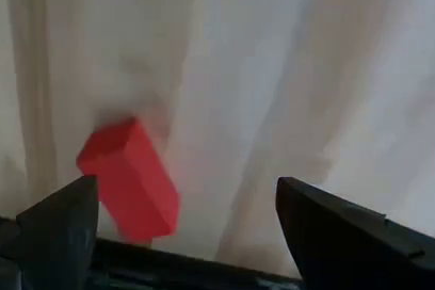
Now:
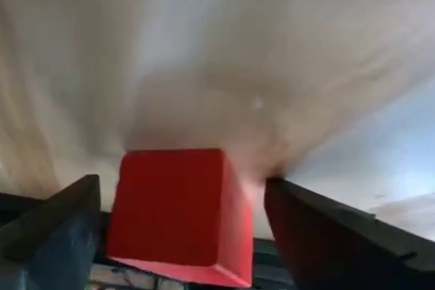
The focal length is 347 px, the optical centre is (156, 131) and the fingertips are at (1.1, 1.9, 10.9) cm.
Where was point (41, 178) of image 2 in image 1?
[49, 183]
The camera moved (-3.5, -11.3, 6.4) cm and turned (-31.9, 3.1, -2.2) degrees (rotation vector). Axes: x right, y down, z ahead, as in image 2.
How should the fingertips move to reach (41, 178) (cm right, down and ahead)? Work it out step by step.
In image 1: (49, 183)
Lens distortion: small
With the camera's turn undone = (49, 183) rotated by (31.9, -3.1, 2.2) degrees = (20, -25)
Disparity in y = -25 − 178 = -203 px
Pixels from centre = -25 − 131 = -156 px
Depth = (focal length × move down − pixels from centre × move ahead) ÷ disparity = (347 × (-11.3) − (-156) × 6.4) ÷ (-203) = (-3921.1 − (-998.4)) ÷ (-203) = -2922.7 ÷ (-203) = 14.4 cm
Right of the camera = (x − centre x) × depth ÷ focal length = (41 − 156) × 14.4 ÷ 347 = -4.8 cm
Down from the camera = (y − centre y) × depth ÷ focal length = (178 − 131) × 14.4 ÷ 347 = 2.0 cm
From the fingertips = (right, down, depth) − fingertips = (-4.8, 2.0, 14.4) − (1.1, 1.9, 10.9) = (-5.9, 0.1, 3.5) cm
Between the fingers? no
